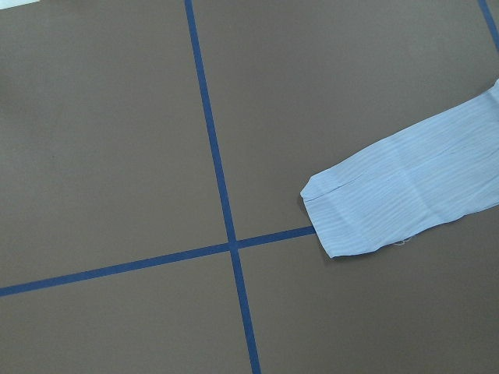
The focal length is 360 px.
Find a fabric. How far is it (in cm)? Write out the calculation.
Location: (430, 174)
Edge pixels: (395, 133), (441, 223)
Size in the image = √((441 − 395)² + (223 − 133)²) = 101 px
Physical size ≈ 12.4 cm
Depth = focal length × physical size / size in the image = 360 × 12.4 / 101 = 44.2 cm
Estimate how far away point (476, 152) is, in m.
0.456
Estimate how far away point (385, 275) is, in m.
0.431
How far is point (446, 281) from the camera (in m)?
0.428
